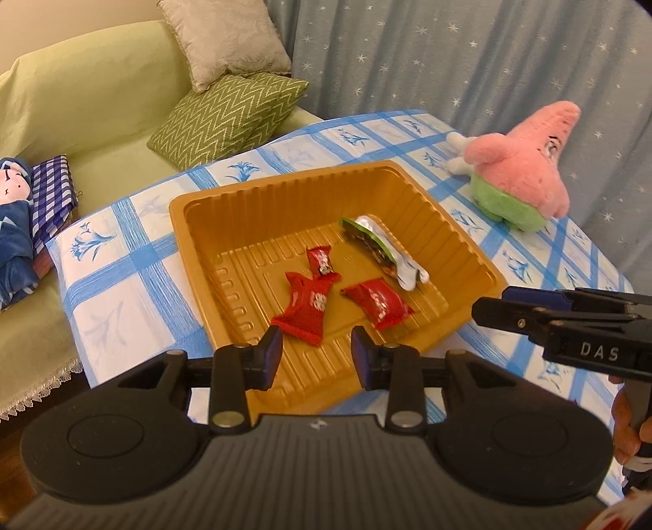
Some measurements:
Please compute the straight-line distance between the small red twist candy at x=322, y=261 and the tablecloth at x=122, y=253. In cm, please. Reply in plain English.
The actual distance between the small red twist candy at x=322, y=261 and the tablecloth at x=122, y=253 is close to 21.4 cm.

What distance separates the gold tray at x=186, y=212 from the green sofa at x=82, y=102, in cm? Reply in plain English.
Taking depth into account, the gold tray at x=186, y=212 and the green sofa at x=82, y=102 are 91.5 cm apart.

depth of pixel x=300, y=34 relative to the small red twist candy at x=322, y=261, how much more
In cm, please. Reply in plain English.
From the camera, pixel x=300, y=34 is more distant than the small red twist candy at x=322, y=261 by 61.7 cm.

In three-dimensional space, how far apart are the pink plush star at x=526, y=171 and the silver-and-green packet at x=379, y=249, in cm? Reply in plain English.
The silver-and-green packet at x=379, y=249 lies at a distance from the pink plush star at x=526, y=171 of about 26.9 cm.

